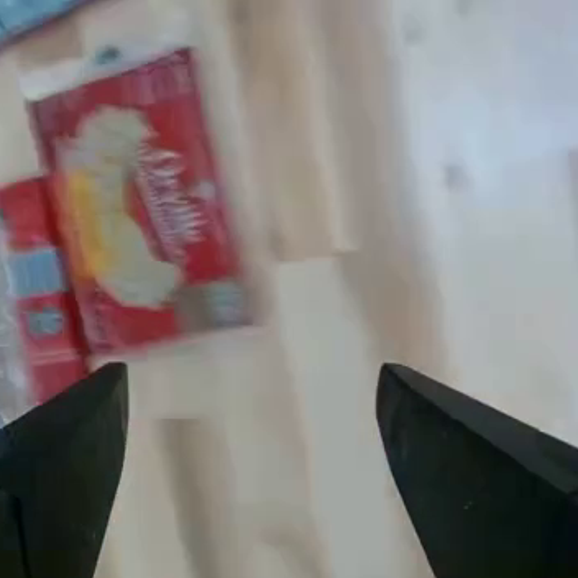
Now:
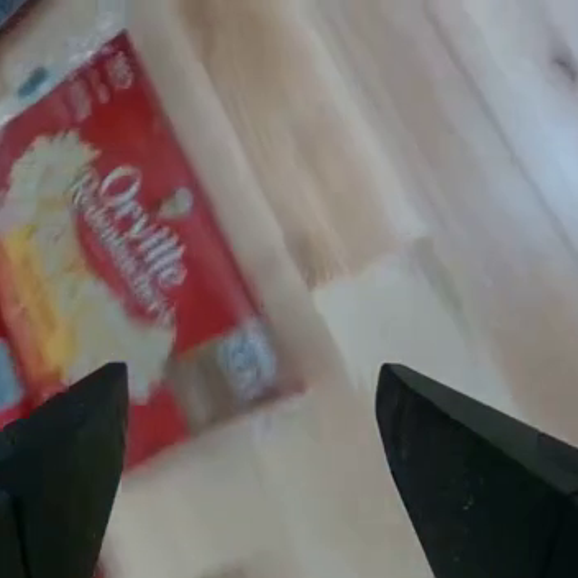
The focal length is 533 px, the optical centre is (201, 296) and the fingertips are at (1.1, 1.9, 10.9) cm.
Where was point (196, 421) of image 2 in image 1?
[185, 329]
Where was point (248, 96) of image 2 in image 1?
[265, 128]
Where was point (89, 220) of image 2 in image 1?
[138, 181]
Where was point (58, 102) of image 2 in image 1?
[127, 84]
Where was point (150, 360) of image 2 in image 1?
[163, 286]
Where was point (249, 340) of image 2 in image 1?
[230, 288]
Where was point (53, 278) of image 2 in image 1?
[103, 213]
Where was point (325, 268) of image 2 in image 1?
[288, 253]
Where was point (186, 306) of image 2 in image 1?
[194, 258]
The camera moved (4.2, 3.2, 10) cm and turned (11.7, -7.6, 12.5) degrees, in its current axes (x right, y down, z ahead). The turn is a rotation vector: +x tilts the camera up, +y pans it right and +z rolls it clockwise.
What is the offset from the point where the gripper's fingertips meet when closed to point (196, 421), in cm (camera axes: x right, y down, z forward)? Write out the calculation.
Match in image 1: (185, 329)
Lens distortion: small
Without the rotation = (185, 329) rotated by (-11.7, 7.6, -12.5) degrees = (276, 436)
Parallax in x = 276 − 196 = 80 px
Pixels from centre = 276 − 201 = 75 px
Depth = (focal length × move right − pixels from centre × move ahead) / parallax = (533 × 4.2 − 75 × 10) / 80 = (2238.6 − 750) / 80 = 1488.6 / 80 = 18.6 cm
Right of the camera = (x − centre x) × depth / focal length = (196 − 201) × 18.6 / 533 = -0.2 cm
Down from the camera = (y − centre y) × depth / focal length = (421 − 296) × 18.6 / 533 = 4.4 cm
Offset = (right, down, depth) − fingertips = (-0.2, 4.4, 18.6) − (1.1, 1.9, 10.9) = (-1.3, 2.5, 7.7) cm
Between the fingers? no
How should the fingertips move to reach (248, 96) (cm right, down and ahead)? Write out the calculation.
Match in image 1: (265, 128)
Lens distortion: small
Without the rotation = (265, 128) rotated by (-11.7, 7.6, -12.5) degrees = (308, 222)
Parallax in y = 222 − 96 = 126 px
Pixels from centre = 222 − 296 = -74 px
Depth = (focal length × move down − pixels from centre × move ahead) / parallax = (533 × 3.2 − (-74) × 10) / 126 = (1705.6 − (-740)) / 126 = 2445.6 / 126 = 19.4 cm
Right of the camera = (x − centre x) × depth / focal length = (248 − 201) × 19.4 / 533 = 1.7 cm
Down from the camera = (y − centre y) × depth / focal length = (96 − 296) × 19.4 / 533 = -7.3 cm
Offset = (right, down, depth) − fingertips = (1.7, -7.3, 19.4) − (1.1, 1.9, 10.9) = (0.6, -9.2, 8.5) cm
Between the fingers? no
